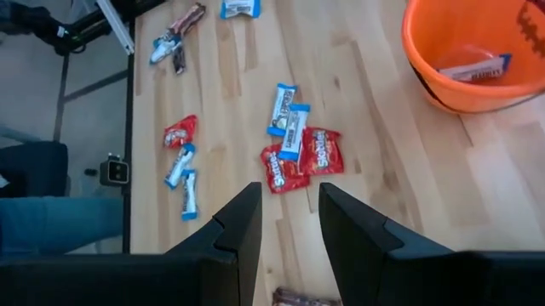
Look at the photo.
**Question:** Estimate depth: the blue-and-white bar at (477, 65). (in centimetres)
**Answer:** 35.5 centimetres.

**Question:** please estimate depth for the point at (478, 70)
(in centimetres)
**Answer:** 35.5 centimetres.

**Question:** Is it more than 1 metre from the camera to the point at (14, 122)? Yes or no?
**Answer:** Yes.

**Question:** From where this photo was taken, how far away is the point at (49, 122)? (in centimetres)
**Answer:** 222.5 centimetres.

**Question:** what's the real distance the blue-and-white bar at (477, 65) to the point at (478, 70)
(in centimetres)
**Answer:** 0.7 centimetres.

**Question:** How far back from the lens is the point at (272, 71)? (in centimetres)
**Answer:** 51.0 centimetres.

